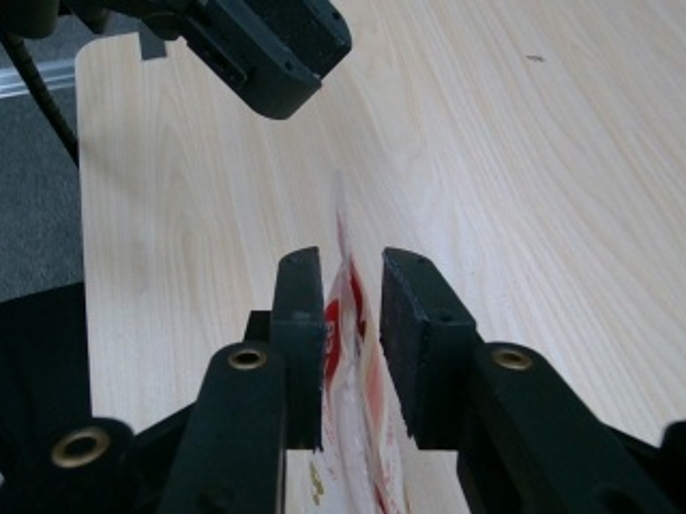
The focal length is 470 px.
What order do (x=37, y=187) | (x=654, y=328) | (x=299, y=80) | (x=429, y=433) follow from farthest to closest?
(x=37, y=187) > (x=654, y=328) > (x=299, y=80) > (x=429, y=433)

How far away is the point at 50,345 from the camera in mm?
352

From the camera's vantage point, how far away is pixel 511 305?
12.24 inches

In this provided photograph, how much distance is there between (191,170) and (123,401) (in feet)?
0.545

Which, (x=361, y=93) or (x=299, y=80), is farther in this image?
(x=361, y=93)

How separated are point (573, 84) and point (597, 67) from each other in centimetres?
3.1

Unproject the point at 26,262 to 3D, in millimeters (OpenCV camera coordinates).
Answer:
(-661, 11, 924)

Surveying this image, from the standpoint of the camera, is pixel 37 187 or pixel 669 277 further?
pixel 37 187

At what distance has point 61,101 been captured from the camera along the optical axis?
1070 millimetres

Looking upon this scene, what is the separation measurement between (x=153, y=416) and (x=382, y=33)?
35.1 centimetres

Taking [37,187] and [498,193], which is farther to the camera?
[37,187]

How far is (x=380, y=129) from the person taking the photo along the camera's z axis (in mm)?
362

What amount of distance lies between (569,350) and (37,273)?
0.989 metres

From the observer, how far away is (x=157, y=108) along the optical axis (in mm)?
357

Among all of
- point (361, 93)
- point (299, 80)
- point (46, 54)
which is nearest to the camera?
point (299, 80)

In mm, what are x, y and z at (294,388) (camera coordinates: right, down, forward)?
(-8, 21, 75)

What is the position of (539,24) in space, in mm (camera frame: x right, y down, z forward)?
(171, -204, 419)

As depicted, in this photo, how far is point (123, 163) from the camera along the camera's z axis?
0.334 metres

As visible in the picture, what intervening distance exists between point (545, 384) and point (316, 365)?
3.4 centimetres

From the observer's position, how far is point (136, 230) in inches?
12.34

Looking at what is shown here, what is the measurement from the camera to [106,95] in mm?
359

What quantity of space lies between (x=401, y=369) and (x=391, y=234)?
0.799 ft

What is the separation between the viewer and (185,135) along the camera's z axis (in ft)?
1.141
